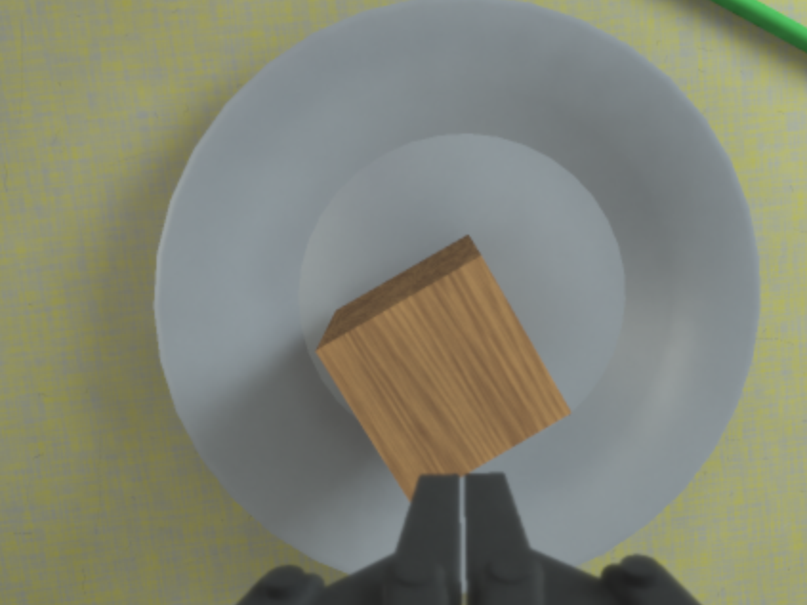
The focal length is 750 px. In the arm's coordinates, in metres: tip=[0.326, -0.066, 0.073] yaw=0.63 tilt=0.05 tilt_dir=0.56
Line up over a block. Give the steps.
Block: pixel (439, 367)
Spot straight below the gripper: (440, 349)
Offset right in the image ≈ -0.001 m
Offset up in the image ≈ -0.006 m
Image right, in the arm's axes = (cos(yaw), sin(yaw)) = (cos(0.63), sin(0.63)) = (0.808, 0.589)
Image up, in the arm's axes = (-sin(yaw), cos(yaw)) = (-0.589, 0.808)
Move = offset right × image right + offset up × image up = -0.001 × (0.808, 0.589) + (-0.006) × (-0.589, 0.808) = (0.003, -0.005) m
Target = tip + move = (0.326, -0.066) + (0.003, -0.005) = (0.329, -0.071) m
Distance to move = √(0.003² + (-0.005)²) = 0.006 m
Lined up before moving (within 0.02 m)? 0.006 < 0.02, so yes
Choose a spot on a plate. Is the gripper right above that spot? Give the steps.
Plate: pixel (418, 174)
Spot straight below the gripper: (440, 349)
Offset right in the image ≈ -0.005 m
Offset up in the image ≈ 0.053 m
Image right, in the arm's axes = (cos(yaw), sin(yaw)) = (cos(0.63), sin(0.63)) = (0.808, 0.589)
Image up, in the arm's axes = (-sin(yaw), cos(yaw)) = (-0.589, 0.808)
Move = offset right × image right + offset up × image up = -0.005 × (0.808, 0.589) + 0.053 × (-0.589, 0.808) = (-0.035, 0.040) m
Target = tip + move = (0.326, -0.066) + (-0.035, 0.040) = (0.291, -0.026) m
Distance to move = √((-0.035)² + 0.040²) = 0.053 m
Lined up (within 0.02 m)? 0.053 ≥ 0.02, so no
